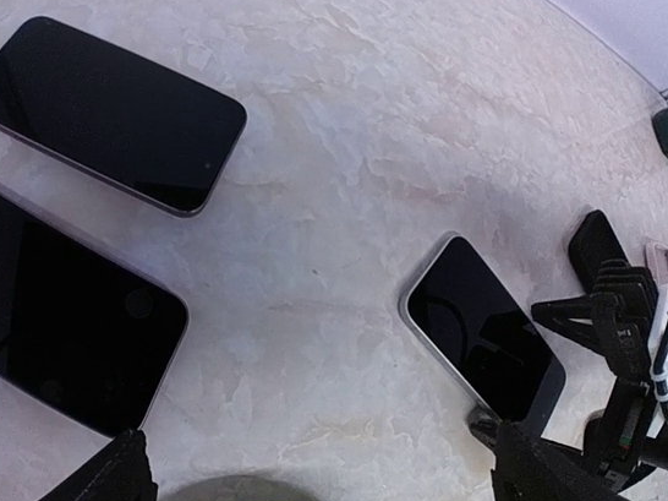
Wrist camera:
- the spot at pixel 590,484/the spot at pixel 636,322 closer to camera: The spot at pixel 590,484.
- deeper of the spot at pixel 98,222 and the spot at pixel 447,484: The spot at pixel 447,484.
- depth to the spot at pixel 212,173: 205 mm.
